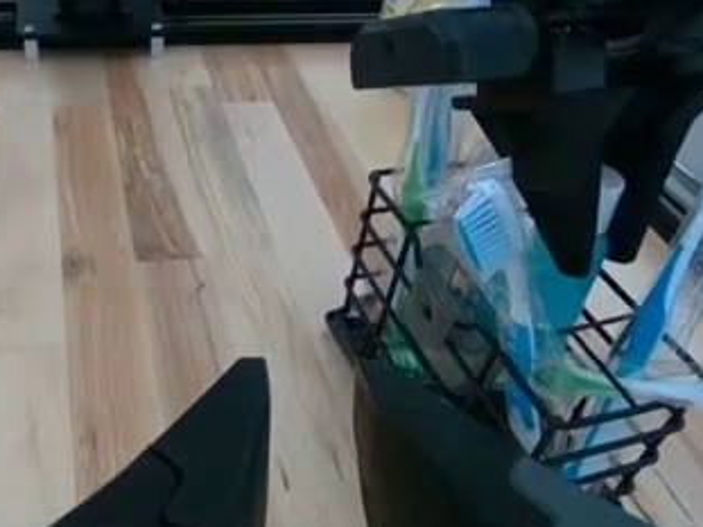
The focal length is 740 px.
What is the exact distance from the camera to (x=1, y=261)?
1.325ft

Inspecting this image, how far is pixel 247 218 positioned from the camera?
477 millimetres

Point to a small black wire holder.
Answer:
(455, 340)

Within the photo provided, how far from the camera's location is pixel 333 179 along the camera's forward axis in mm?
526

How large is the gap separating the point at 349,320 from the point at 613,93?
196mm

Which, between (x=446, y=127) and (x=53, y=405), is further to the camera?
(x=53, y=405)

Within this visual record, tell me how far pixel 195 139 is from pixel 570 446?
352 mm

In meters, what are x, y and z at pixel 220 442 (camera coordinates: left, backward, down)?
(0.014, -0.075, 0.018)

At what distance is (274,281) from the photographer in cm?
43.6

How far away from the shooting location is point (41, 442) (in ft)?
1.06

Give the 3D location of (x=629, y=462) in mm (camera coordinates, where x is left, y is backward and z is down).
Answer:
(-116, -331, 84)

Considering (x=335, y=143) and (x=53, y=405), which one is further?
(x=335, y=143)

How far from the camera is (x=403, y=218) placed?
330mm

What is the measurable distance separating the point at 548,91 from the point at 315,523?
7.93 inches

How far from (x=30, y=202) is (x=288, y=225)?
168 millimetres

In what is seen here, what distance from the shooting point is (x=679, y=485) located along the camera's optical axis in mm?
380

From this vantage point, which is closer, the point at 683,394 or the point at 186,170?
the point at 683,394

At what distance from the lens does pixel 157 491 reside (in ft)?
0.21
